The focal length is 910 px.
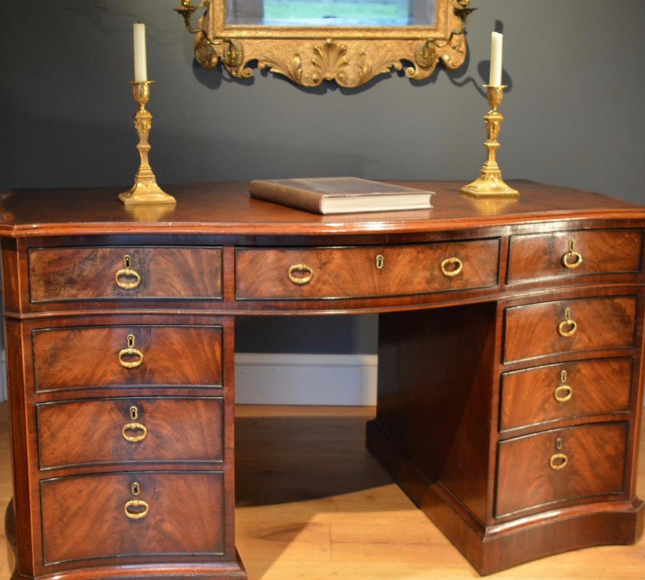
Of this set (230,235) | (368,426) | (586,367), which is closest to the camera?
(230,235)

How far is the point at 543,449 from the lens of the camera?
7.51 feet

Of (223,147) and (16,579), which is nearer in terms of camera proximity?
(16,579)

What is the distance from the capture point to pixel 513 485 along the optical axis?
225 centimetres

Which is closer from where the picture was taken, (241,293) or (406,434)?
(241,293)

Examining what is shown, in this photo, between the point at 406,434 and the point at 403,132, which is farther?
the point at 403,132

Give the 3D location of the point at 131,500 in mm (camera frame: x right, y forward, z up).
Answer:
(-423, 2005, -467)

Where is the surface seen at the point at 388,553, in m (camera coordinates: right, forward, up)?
(0.17, 2.33, -0.68)

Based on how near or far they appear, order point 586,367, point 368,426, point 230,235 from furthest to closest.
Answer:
point 368,426 > point 586,367 > point 230,235

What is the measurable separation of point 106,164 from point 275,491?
1.27m

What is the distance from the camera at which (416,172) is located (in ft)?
10.5

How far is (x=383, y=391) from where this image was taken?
2.88 m

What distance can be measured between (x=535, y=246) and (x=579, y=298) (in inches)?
8.2

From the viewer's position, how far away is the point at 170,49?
304 centimetres

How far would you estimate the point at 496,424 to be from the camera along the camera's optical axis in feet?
7.21

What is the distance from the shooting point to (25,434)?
190 cm

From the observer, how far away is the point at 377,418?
2.94 metres

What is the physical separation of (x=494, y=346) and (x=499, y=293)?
0.13 meters

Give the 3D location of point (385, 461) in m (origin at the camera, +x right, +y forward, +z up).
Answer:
(0.20, 2.83, -0.54)

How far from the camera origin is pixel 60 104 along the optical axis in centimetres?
307

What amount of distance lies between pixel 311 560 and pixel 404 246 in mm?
866

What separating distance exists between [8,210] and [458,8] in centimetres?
168

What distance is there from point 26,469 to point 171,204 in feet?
2.25
